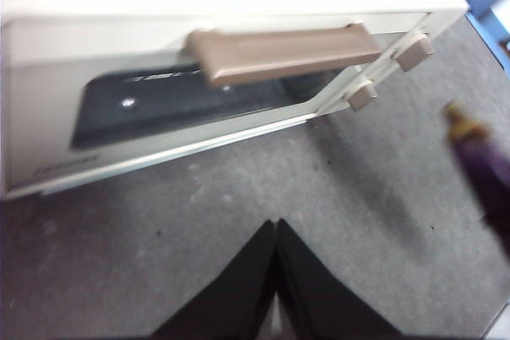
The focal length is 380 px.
the oven @ [169, 11] side-to-side offset relative to the gripper:
Left by 4.7 centimeters
forward gripper travel left to the oven @ [169, 11]:
6.9 centimeters
vertical fingertip jog to the oven @ [169, 11] in wrist frame:
Up by 6.4 centimeters
